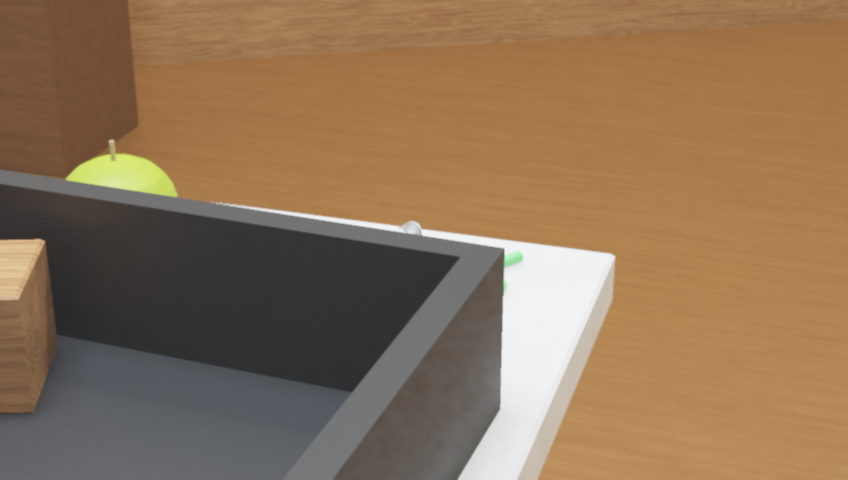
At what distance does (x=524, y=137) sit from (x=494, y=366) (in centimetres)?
291.4

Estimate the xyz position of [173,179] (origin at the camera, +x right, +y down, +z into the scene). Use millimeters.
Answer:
(-568, -137, 3224)

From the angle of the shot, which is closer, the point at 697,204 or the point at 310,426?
the point at 310,426

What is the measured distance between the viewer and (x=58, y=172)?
3228mm

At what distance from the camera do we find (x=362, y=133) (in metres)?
3.493

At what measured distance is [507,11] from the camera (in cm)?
414.6

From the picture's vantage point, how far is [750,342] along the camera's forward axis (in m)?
2.537

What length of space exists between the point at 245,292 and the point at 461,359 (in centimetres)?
11.7

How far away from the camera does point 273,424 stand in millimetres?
583

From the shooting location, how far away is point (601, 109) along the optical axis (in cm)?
365.4

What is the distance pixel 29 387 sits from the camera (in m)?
0.583

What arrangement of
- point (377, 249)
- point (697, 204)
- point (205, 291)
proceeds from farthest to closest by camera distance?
1. point (697, 204)
2. point (205, 291)
3. point (377, 249)

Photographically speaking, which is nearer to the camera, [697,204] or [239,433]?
[239,433]

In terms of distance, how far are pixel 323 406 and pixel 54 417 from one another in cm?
11.1

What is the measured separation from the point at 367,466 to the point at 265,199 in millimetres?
2696

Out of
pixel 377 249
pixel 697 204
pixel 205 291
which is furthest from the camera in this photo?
pixel 697 204

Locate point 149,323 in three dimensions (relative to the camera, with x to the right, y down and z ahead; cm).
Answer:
(-12.1, 3.7, 62.9)

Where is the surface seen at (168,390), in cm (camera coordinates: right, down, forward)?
(-10.9, 6.4, 60.7)

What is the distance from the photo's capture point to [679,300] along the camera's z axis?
2.685 meters

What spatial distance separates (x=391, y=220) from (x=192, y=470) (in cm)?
247.0

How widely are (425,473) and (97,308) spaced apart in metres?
0.201

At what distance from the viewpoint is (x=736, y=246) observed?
2903 mm
